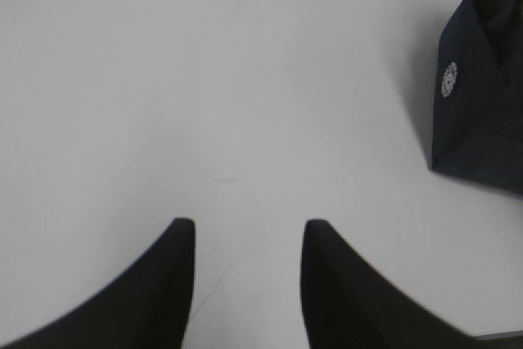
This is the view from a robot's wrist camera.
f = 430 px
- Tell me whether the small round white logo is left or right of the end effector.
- Right, I think.
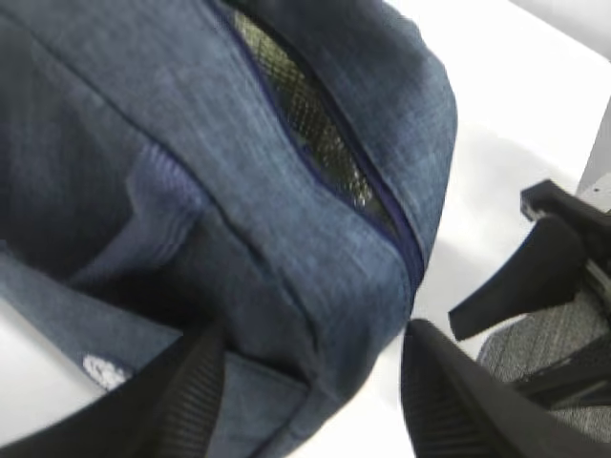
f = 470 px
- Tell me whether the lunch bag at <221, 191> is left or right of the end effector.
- Left, I think.
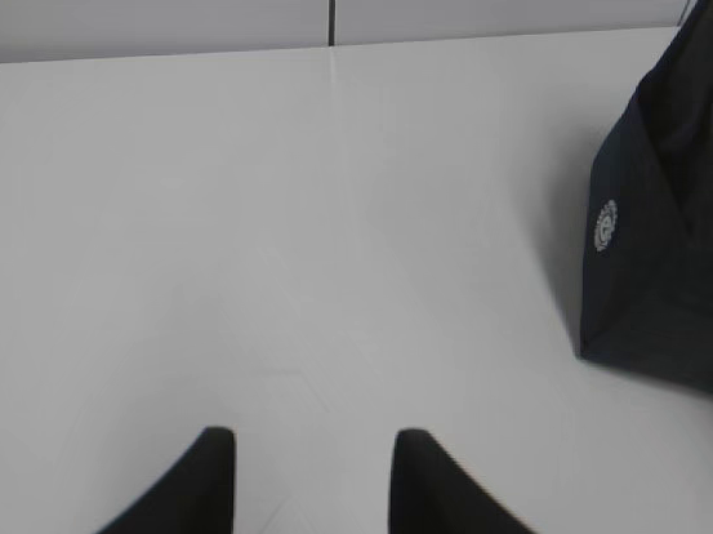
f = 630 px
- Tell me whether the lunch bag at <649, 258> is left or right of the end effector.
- Right, I think.
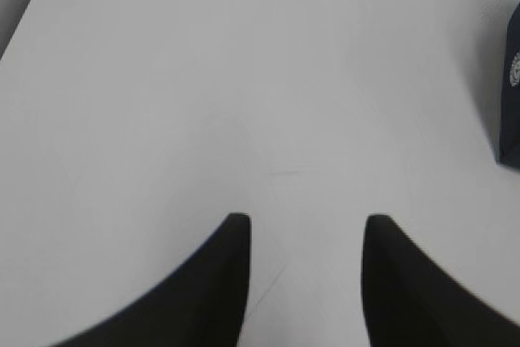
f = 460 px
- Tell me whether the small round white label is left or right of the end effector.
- Right, I think.
